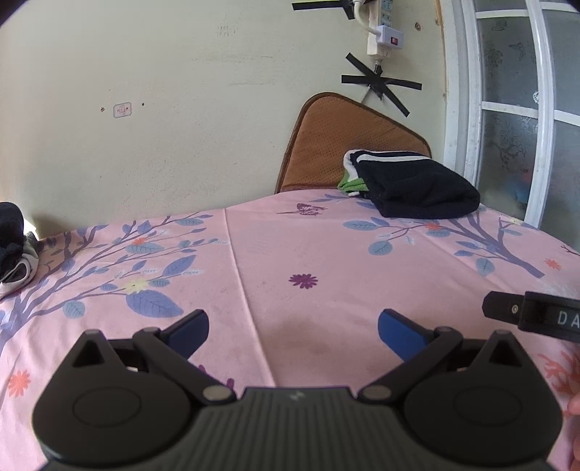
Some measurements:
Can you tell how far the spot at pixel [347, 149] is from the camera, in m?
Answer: 0.515 m
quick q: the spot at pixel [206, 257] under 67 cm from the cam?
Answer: yes
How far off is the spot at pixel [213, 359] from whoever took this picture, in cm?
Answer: 16.8 cm
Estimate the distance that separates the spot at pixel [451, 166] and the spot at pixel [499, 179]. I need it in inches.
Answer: 5.6 in
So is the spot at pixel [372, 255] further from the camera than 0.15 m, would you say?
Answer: yes
